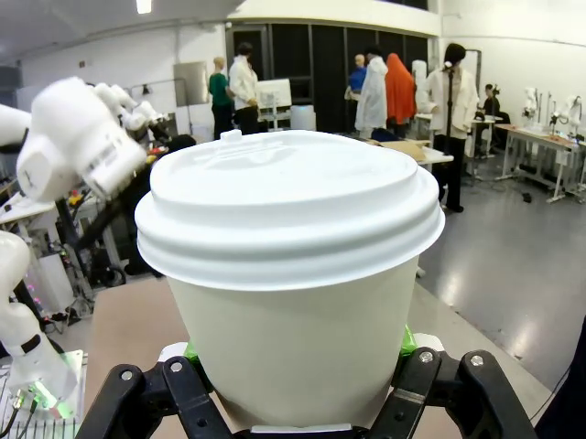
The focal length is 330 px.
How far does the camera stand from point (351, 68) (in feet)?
20.788

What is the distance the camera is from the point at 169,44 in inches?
199.64

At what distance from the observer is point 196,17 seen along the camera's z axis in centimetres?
486.7

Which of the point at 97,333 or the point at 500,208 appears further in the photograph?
the point at 500,208

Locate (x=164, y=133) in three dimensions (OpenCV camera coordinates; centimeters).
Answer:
(-84.0, -61.3, 201.8)

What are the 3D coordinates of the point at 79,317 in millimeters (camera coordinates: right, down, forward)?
(-1640, 701, 2129)

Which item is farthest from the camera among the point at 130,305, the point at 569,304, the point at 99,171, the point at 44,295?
the point at 44,295

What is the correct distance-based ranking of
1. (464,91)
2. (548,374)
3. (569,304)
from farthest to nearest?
(464,91) → (569,304) → (548,374)

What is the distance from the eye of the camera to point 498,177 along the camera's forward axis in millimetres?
4196

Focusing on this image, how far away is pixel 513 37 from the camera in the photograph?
4455 millimetres

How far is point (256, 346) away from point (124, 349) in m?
0.671

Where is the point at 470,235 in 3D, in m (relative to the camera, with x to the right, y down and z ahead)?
(1.632, 0.082, 2.771)

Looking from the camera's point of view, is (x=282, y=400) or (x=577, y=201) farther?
(x=577, y=201)

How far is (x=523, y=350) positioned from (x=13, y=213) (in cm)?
327.1

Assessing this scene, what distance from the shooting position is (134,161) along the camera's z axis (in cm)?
34.7

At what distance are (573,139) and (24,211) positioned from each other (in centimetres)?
595.8

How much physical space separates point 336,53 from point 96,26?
458.1cm

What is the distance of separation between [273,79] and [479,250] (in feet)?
16.323

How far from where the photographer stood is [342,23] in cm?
580.8

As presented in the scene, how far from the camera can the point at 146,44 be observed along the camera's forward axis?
490.4 centimetres

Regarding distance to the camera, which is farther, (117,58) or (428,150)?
(117,58)

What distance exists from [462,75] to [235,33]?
4.467 meters

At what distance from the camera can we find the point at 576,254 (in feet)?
7.503
